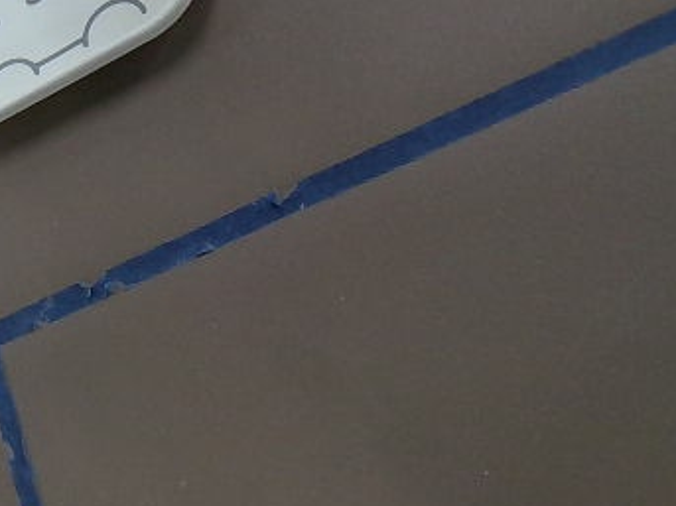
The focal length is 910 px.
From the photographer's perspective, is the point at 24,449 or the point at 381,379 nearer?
the point at 381,379

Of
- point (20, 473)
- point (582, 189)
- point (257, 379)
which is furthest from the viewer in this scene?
point (20, 473)

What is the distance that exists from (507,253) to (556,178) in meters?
0.027

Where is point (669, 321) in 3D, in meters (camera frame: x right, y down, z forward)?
(0.096, 0.020, 0.277)

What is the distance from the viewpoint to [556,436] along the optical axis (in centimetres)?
28.2

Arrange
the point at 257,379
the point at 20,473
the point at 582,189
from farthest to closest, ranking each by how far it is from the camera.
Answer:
the point at 20,473 > the point at 257,379 > the point at 582,189

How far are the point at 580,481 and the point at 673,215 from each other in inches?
3.28

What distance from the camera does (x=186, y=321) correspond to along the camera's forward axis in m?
0.320

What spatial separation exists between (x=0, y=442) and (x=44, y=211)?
0.090 meters

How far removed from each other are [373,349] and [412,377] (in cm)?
1.6

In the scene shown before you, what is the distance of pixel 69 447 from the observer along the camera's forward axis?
1.074ft

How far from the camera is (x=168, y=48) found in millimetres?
333

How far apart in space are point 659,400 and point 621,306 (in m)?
0.029

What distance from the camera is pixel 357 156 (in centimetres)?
30.9

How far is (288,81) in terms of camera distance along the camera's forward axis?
31.8cm

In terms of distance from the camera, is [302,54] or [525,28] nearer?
[525,28]

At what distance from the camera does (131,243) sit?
329 millimetres

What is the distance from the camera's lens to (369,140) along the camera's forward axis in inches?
12.13

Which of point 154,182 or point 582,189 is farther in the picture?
point 154,182

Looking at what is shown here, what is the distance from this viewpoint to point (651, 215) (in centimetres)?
28.2

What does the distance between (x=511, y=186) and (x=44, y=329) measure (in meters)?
0.177

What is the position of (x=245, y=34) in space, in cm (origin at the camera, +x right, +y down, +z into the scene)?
(-3.3, -7.8, 32.5)

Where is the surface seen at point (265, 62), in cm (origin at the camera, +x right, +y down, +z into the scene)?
(-2.6, -6.7, 32.1)
